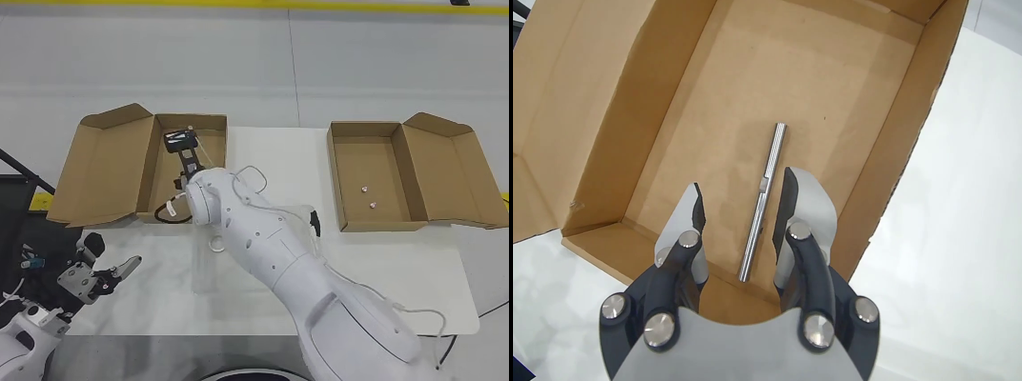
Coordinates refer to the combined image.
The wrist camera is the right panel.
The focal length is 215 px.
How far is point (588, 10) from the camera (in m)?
0.240
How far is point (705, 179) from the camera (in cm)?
22.5
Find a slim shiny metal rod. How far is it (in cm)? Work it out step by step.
Location: (764, 196)
Opposite edges: (742, 281), (781, 122)
Apparent size = √((781 − 742)² + (281 − 122)²) = 164 px
Physical size ≈ 15.1 cm
Distance = focal length × physical size / apparent size = 215 × 15.1 / 164 = 19.8 cm
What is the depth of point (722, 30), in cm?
23.2
